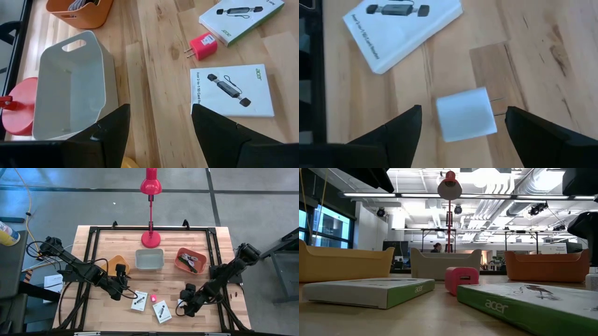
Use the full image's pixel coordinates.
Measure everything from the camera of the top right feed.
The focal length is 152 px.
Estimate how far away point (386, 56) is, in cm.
15.9
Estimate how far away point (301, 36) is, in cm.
20.2
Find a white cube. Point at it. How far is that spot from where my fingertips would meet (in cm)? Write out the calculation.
Where the fingertips would meet: at (465, 110), depth ≈ 10.9 cm
White cube: at (464, 121), depth ≈ 12.3 cm
Ahead = object depth - fingertip depth = 12.3 - 10.9 = 1.4 cm
Right of the fingertips ≈ 0.1 cm
Down from the fingertips ≈ 1.1 cm
Distance = sqrt(ahead^2 + right^2 + down^2) = sqrt(1.4^2 + 0.1^2 + 1.1^2) = 1.8 cm
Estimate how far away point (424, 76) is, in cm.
16.2
